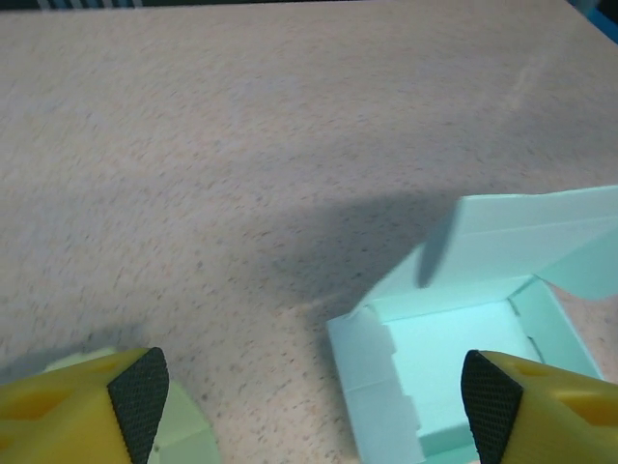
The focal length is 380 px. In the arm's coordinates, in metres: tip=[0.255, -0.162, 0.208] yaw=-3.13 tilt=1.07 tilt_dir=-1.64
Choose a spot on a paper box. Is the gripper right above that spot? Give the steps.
Paper box: at (470, 289)
Going straight down, the gripper lands at: (273, 439)
Offset right in the image ≈ 0.141 m
Offset up in the image ≈ 0.101 m
Image right, in the arm's axes = (cos(yaw), sin(yaw)) = (cos(-3.13), sin(-3.13)) = (-1.000, -0.012)
Image up, in the arm's axes = (-sin(yaw), cos(yaw)) = (0.012, -1.000)
Move = offset right × image right + offset up × image up = 0.141 × (-1.000, -0.012) + 0.101 × (0.012, -1.000) = (-0.140, -0.103) m
Target = tip + move = (0.255, -0.162) + (-0.140, -0.103) = (0.115, -0.265) m
Distance to move = √((-0.140)² + (-0.103)²) = 0.174 m
Lined up (within 0.02 m)? 0.174 ≥ 0.02, so no
